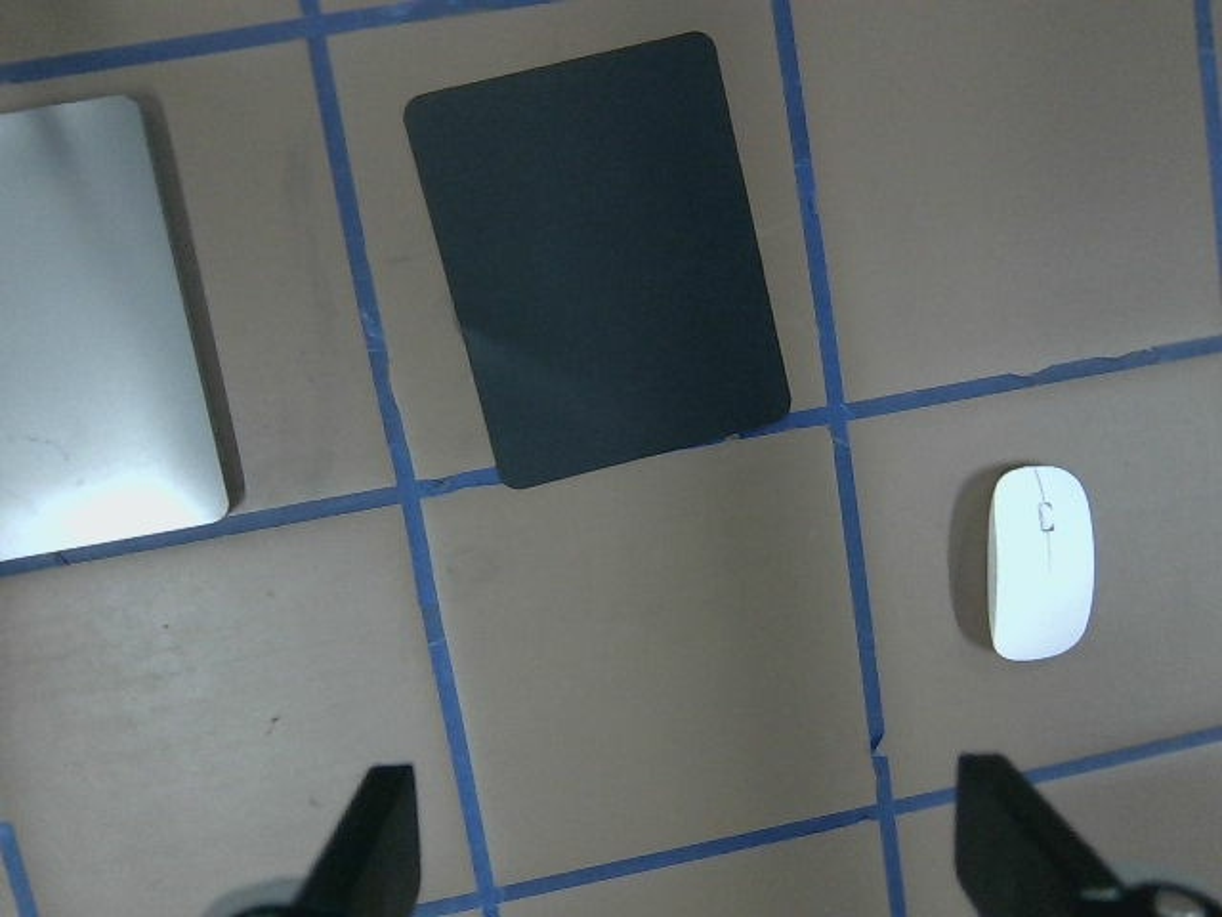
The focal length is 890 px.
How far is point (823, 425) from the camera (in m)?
0.49
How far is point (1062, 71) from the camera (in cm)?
48.2
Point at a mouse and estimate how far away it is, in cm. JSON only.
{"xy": [1041, 533], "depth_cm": 49.3}
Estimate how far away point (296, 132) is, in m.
0.45
